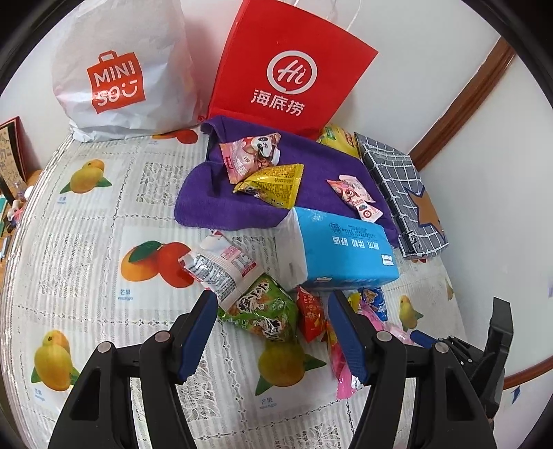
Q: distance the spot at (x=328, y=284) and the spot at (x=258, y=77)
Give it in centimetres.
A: I get 32.5 centimetres.
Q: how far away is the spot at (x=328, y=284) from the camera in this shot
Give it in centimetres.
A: 22.1 centimetres, roughly.
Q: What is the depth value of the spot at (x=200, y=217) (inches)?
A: Roughly 9.0 inches.
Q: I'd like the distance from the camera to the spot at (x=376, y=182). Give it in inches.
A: 16.6 inches, roughly.
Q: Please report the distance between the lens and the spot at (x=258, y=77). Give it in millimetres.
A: Somewhere near 270 millimetres.
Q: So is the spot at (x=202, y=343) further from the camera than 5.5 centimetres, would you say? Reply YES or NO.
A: YES
